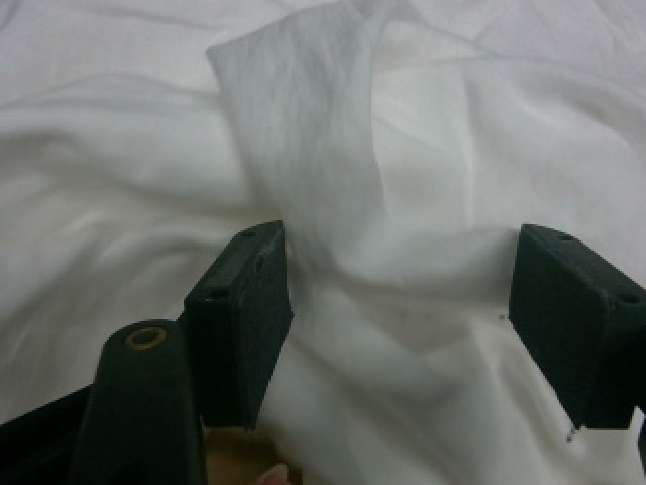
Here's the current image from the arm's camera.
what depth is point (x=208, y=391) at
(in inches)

3.0

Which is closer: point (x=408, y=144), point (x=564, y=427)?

point (x=564, y=427)

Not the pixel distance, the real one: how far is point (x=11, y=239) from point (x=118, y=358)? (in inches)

2.8

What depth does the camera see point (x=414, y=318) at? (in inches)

5.0

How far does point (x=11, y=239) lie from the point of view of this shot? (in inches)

4.5

